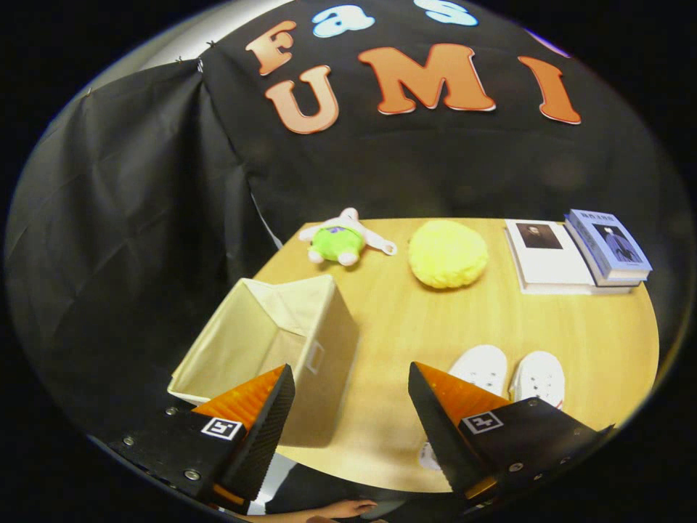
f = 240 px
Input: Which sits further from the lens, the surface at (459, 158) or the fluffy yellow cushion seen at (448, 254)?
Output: surface at (459, 158)
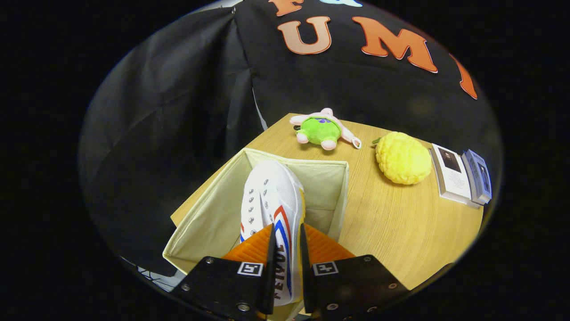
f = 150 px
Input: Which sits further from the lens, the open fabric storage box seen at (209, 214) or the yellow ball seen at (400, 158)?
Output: yellow ball
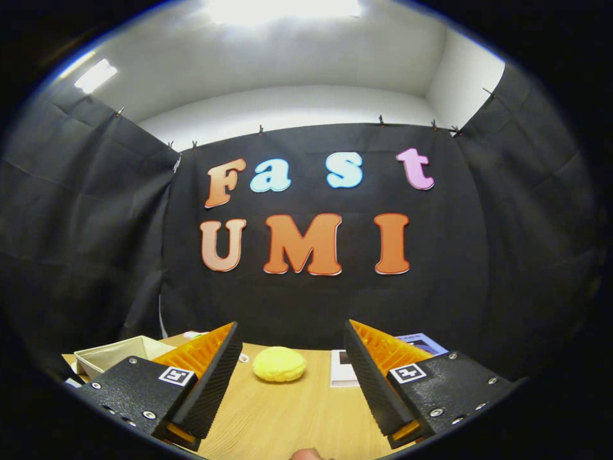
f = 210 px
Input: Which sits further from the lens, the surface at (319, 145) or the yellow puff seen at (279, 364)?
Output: surface at (319, 145)
